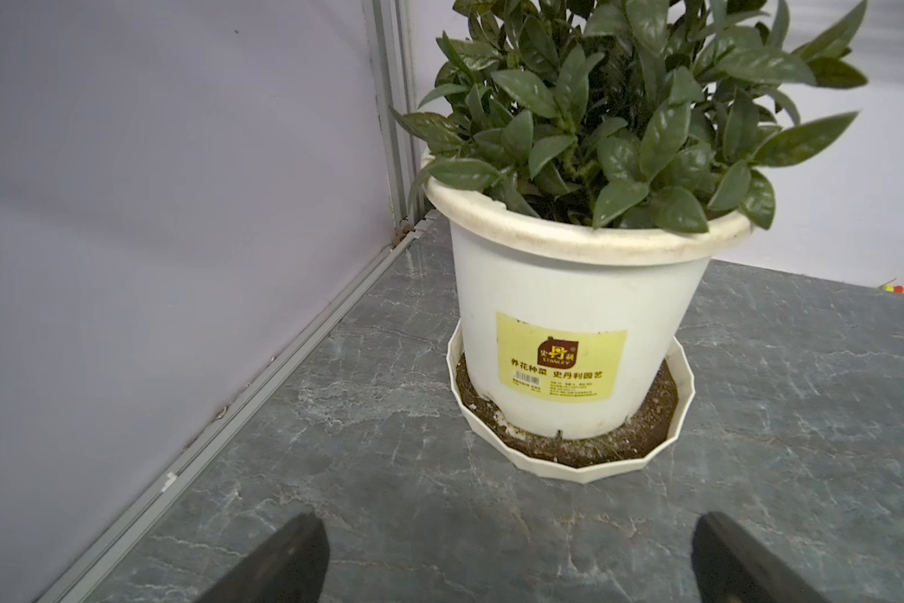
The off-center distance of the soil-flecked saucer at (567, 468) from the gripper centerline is 1.4in to the right.
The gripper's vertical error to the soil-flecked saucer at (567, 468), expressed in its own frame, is 3.2in down.
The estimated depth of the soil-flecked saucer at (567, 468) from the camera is 8.5in.
